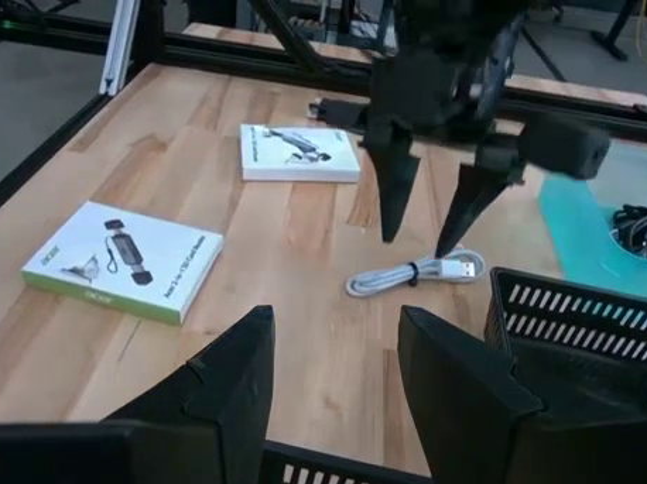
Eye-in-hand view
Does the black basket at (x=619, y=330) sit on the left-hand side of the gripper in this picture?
No
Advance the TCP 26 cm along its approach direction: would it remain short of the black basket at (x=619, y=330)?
No
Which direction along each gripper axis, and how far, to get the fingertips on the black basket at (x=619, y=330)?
Right 20.4 cm / down 10.4 cm / forward 17.9 cm
